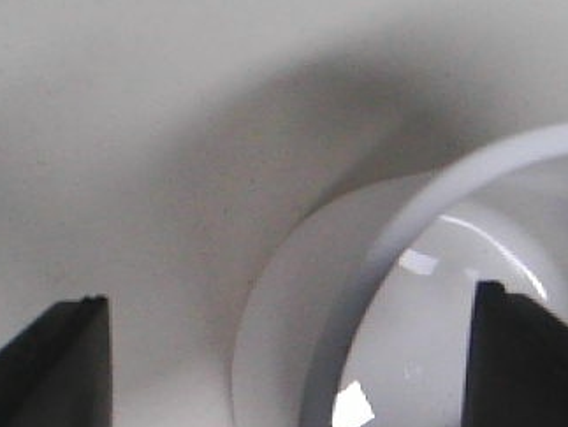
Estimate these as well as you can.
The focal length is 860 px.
### What's the z-distance of the point at <224, 180> from the camera? Reply in plain English.
About 193 millimeters from the camera.

### depth from camera for the point at <440, 132>
Reply in plain English.
Looks like 204 millimeters.

### Measure the point at <375, 422> to the point at <449, 99>, straight line. Reply in plain English.
Straight line: 77 millimeters.

### I want to know how far the point at <475, 340> is from the camera. Reply in plain English.
116 millimeters, roughly.

### Say the depth of the point at <58, 354>. Reply in plain English.
The depth is 95 millimeters.

### Based on this photo, what's the distance between the point at <131, 115> and the point at <224, 180>? Reply in plain English.
Roughly 25 millimeters in a straight line.

### Along the viewing direction, how far away is the point at <449, 99>? Reply in plain English.
About 204 millimeters from the camera.

### What's the 3D distance the point at <58, 354> to the point at <475, 340>? Reply in plain English.
~54 millimeters

